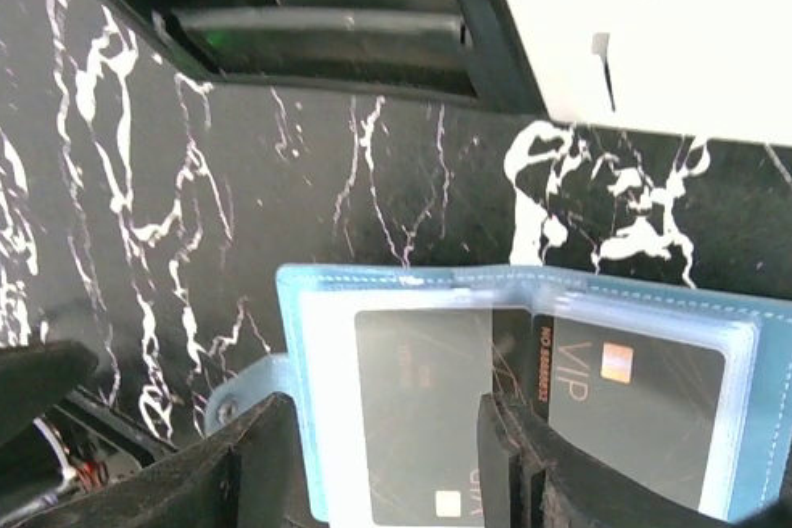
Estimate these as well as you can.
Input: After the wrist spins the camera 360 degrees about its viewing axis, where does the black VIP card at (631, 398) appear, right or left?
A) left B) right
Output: B
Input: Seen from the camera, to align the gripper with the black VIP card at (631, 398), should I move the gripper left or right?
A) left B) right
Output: B
